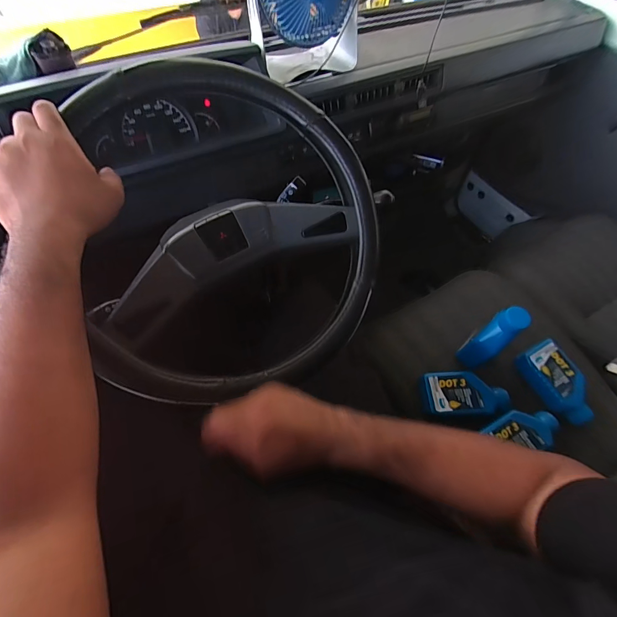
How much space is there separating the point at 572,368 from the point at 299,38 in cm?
79.4

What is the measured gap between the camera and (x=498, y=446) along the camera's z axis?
1.118ft

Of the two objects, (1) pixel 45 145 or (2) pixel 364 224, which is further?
(2) pixel 364 224

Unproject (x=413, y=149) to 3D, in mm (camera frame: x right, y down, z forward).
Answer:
(329, -497, 1059)

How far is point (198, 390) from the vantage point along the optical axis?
364mm

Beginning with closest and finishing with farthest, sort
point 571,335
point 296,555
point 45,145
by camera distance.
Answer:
point 296,555, point 45,145, point 571,335

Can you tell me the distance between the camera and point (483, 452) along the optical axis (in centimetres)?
33.3

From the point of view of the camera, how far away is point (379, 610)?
0.718 feet

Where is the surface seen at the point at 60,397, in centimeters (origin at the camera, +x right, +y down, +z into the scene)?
(-18.8, 6.7, 25.4)

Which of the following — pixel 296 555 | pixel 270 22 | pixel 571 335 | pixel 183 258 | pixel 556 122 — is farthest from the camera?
pixel 556 122

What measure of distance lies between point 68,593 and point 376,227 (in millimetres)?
440

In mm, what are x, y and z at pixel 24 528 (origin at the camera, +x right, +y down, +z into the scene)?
(-171, 132, 201)

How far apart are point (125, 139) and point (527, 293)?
852mm

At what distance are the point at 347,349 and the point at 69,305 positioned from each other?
1.229 ft

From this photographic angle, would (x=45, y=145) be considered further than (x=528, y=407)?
No

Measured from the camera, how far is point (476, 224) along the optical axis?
1.53 m

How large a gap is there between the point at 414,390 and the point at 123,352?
47.5 centimetres

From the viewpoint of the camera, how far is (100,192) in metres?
0.34

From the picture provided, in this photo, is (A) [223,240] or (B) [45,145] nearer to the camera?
(B) [45,145]

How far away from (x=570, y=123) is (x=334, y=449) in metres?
1.40

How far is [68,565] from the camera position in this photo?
199mm

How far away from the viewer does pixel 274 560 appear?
0.910 ft

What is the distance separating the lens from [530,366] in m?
0.61
